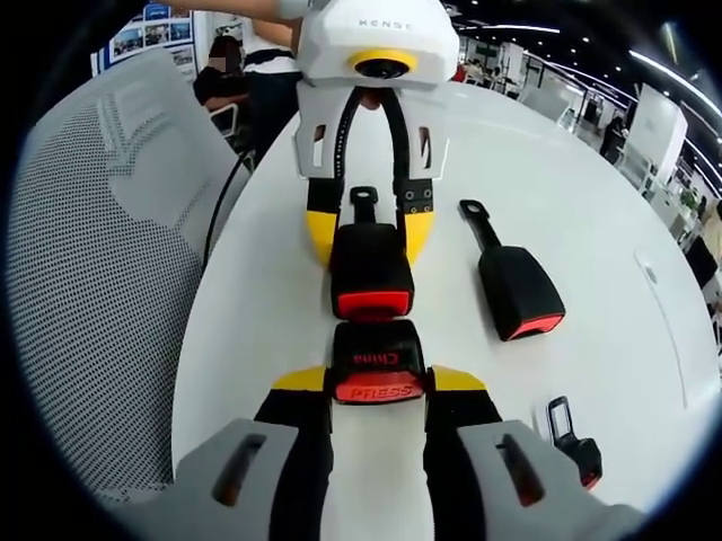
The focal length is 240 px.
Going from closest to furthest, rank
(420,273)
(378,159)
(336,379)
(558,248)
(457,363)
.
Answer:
(336,379) → (457,363) → (420,273) → (558,248) → (378,159)

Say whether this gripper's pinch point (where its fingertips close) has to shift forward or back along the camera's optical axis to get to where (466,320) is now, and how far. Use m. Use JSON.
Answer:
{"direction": "forward", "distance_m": 0.033}

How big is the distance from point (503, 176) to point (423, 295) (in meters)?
0.257

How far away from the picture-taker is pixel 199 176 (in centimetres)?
20.7

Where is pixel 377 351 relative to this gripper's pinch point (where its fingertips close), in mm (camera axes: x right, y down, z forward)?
(0, -19, -6)

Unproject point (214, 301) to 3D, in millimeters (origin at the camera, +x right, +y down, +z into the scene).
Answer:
(-124, 26, 163)

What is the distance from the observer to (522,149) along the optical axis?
388mm

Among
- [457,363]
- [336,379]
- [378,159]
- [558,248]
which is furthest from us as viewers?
[378,159]

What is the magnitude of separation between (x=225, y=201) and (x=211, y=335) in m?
0.172

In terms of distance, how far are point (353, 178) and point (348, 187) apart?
21mm

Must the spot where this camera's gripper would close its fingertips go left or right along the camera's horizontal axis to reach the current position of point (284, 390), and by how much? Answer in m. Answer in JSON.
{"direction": "left", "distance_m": 0.038}

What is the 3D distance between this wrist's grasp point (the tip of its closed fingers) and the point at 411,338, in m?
0.030

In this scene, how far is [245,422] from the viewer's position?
2.28 inches

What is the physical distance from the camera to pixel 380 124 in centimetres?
40.6

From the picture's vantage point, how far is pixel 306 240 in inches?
8.06

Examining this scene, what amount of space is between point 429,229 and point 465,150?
0.894 feet

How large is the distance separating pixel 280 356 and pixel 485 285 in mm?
156

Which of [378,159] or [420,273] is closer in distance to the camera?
[420,273]

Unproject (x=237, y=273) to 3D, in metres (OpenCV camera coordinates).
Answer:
(-0.111, 0.004, 0.181)

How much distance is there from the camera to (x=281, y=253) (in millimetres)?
196

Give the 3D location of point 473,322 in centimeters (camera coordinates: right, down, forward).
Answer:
(7.5, 3.9, 15.7)

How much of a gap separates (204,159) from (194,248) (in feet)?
0.357

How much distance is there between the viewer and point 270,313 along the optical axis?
0.159m

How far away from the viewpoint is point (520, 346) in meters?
0.143

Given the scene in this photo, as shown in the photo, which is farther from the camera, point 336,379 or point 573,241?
point 573,241

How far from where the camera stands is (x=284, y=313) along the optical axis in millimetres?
160
